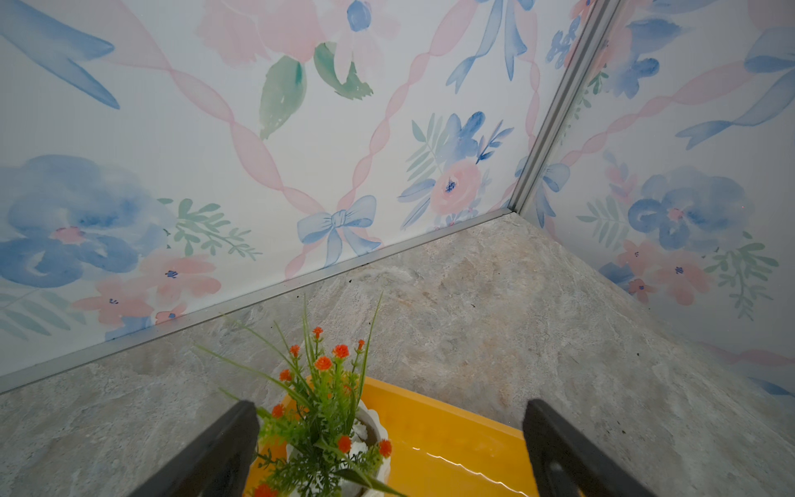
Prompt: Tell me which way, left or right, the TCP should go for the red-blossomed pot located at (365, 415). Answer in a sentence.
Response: Aligning the TCP with the red-blossomed pot located at (365, 415) requires a shift to the left.

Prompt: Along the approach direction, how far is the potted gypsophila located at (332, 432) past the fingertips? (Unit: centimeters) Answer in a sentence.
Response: The remaining forward travel before the fingers are even with the potted gypsophila located at (332, 432) is 5.7 centimeters.

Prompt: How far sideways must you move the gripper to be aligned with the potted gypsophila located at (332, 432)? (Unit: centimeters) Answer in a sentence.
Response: In the left-right direction, the potted gypsophila located at (332, 432) is displaced from the claw by 4.1 centimeters to the left.

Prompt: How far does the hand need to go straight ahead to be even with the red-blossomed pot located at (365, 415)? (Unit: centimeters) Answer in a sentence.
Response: For the fingertips to be even with the red-blossomed pot located at (365, 415), the arm must advance 10.2 centimeters.

